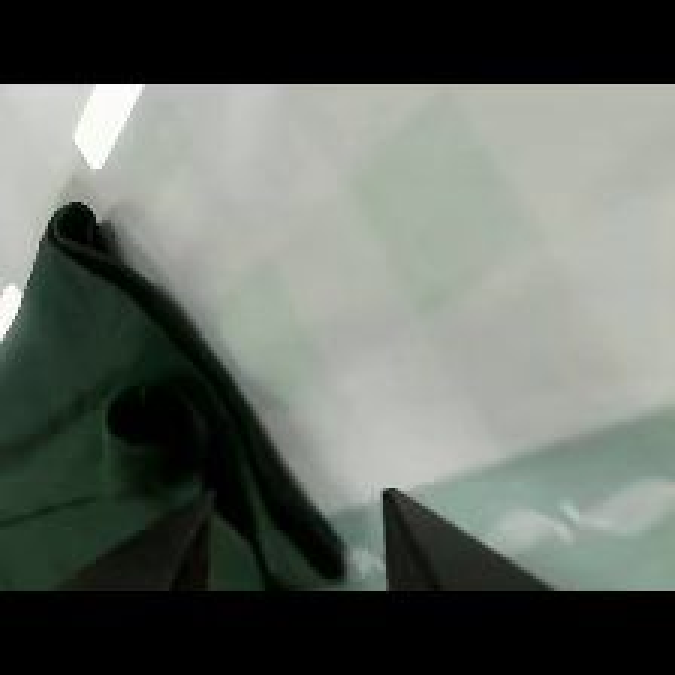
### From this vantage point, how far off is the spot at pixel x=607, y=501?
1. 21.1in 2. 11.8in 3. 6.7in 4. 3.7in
3.

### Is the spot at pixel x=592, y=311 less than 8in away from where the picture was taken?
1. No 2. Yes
2.

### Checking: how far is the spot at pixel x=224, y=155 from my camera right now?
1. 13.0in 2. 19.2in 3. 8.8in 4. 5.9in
3.

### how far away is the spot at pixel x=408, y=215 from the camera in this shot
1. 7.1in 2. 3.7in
1.

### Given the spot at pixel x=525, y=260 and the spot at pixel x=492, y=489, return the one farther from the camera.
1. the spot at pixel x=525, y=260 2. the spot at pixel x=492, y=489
2.

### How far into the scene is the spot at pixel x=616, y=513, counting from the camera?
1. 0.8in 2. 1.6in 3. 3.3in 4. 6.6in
4.

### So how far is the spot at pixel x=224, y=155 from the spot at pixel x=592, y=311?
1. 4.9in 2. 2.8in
1.

